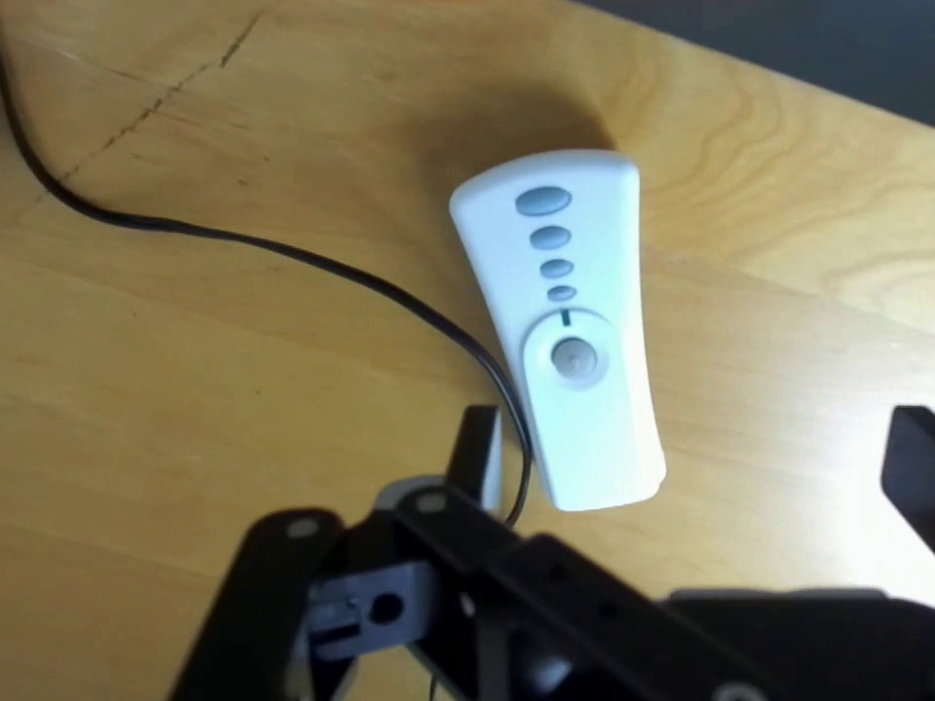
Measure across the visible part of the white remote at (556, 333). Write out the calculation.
Real span ≈ 12.7 cm
Endpoints: (540, 153), (573, 510)
Span in pixels = √((573 − 540)² + (510 − 153)²) = 359 px
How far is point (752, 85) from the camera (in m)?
0.238
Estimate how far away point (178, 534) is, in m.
0.310
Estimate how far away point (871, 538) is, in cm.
30.5
